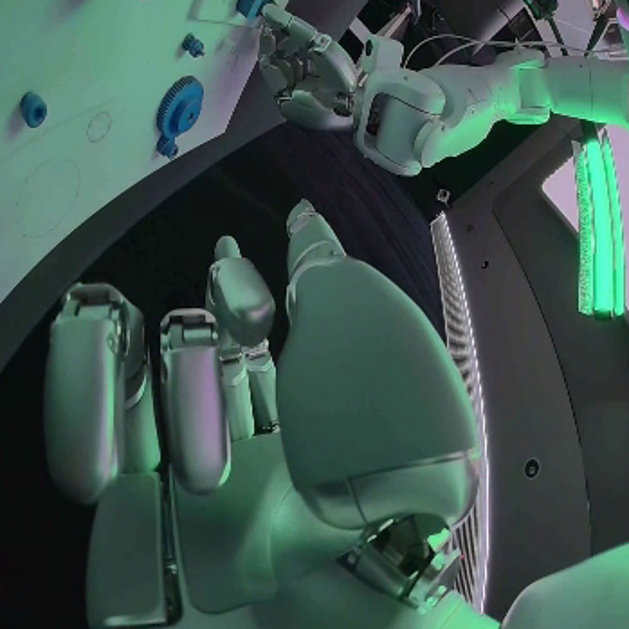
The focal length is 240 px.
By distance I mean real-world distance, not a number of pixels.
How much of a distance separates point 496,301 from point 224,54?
6.765 feet

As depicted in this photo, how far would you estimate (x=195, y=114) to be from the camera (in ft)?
0.708

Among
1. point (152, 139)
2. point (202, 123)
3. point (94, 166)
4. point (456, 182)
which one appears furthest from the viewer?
point (456, 182)

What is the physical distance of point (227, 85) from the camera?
0.868ft

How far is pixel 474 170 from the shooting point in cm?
231.5

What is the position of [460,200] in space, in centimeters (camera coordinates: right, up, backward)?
(176.5, 104.3, -249.9)

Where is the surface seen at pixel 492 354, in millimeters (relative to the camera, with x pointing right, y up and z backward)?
(1239, -238, -1443)

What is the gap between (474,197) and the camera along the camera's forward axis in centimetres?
230.3

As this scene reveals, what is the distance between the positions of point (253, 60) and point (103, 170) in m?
0.244

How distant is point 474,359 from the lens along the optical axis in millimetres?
1545

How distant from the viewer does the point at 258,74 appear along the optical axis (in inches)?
12.62

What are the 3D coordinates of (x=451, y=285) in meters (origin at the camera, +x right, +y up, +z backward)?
(1.272, 0.194, -2.062)

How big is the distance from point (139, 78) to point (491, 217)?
271.8 cm

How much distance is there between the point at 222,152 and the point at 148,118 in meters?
0.298

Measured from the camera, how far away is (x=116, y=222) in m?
0.257

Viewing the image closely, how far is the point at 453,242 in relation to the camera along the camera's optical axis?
2.321m

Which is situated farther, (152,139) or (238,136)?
(238,136)

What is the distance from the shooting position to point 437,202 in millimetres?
2603

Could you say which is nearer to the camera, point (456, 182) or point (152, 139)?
point (152, 139)

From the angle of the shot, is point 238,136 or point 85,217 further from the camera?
point 238,136

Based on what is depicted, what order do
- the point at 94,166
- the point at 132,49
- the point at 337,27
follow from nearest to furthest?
the point at 132,49, the point at 94,166, the point at 337,27

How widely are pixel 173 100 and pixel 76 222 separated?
143 mm

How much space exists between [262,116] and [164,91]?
0.384 m
